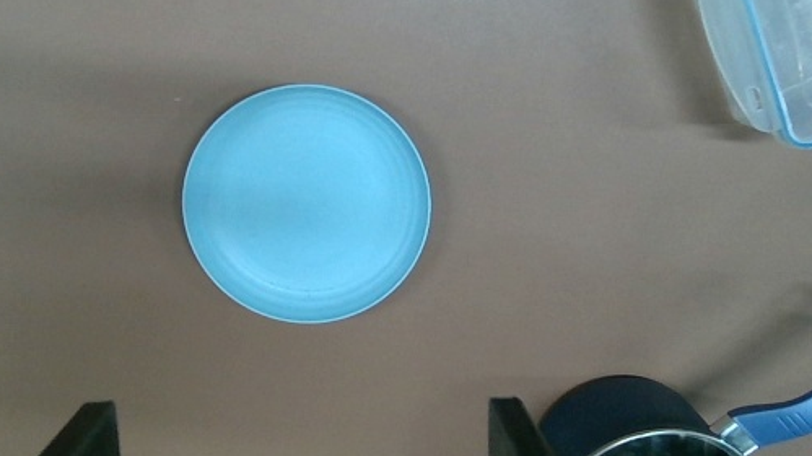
Under 0.2 metres from my fingertips to the blue plate at [305, 201]?
no
